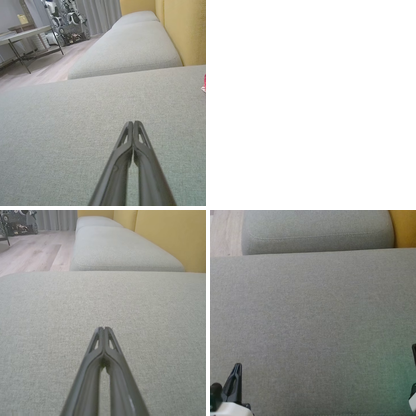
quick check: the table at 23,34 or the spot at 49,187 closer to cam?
The spot at 49,187
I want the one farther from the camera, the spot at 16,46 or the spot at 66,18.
The spot at 66,18
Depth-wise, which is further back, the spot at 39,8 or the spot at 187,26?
The spot at 39,8
